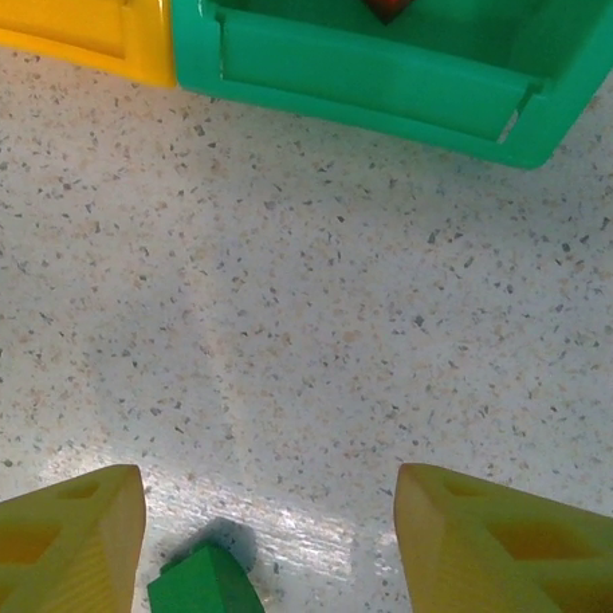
Would a gripper nudging the green lego located at [207, 582] straight to the image's vertical midline push it right or left?
A: left
B: right
B

If I poke the green lego located at [207, 582] on its left side, will it slide toward the centre of the photo?
A: yes
B: no
A

Which border of the frame, right or left, lies nearest the yellow bin located at [31, 10]?
A: right
B: left
B

